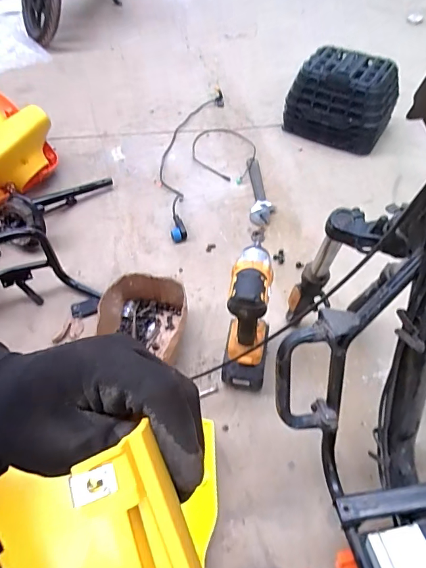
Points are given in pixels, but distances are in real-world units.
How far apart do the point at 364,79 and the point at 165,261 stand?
2.607ft

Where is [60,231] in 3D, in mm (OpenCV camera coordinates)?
(-385, -139, 966)

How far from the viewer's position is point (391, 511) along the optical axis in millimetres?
524

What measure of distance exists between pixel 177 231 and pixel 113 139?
51.8 cm

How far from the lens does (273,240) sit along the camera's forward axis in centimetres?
97.0

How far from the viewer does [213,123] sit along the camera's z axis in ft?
4.303

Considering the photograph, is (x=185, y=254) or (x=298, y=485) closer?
(x=298, y=485)

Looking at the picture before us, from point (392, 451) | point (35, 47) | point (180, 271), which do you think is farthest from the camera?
point (35, 47)

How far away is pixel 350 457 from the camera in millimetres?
679

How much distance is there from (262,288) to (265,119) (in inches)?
37.19

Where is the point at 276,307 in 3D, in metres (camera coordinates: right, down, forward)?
(0.139, 0.046, 0.852)

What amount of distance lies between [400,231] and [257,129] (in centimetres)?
98.2

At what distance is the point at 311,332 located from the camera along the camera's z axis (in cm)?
46.8

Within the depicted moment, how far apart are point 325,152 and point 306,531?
3.275ft

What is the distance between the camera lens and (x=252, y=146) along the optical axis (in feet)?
3.939

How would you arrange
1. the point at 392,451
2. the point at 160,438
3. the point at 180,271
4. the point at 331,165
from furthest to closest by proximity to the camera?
the point at 331,165
the point at 180,271
the point at 392,451
the point at 160,438

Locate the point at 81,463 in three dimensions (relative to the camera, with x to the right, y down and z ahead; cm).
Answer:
(-5.1, 6.9, 15.9)

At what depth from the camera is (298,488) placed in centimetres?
64.7

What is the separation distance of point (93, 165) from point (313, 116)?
0.715 meters

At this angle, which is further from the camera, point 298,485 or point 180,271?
point 180,271

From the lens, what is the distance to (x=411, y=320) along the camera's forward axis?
46.2 centimetres

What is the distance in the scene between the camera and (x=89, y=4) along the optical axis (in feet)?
7.199

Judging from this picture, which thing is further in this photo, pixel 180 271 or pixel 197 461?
pixel 180 271
